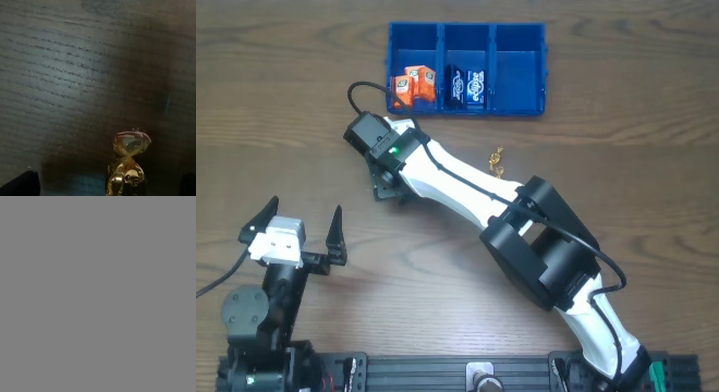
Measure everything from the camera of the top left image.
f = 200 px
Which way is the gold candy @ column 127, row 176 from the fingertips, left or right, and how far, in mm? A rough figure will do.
6 mm to the right
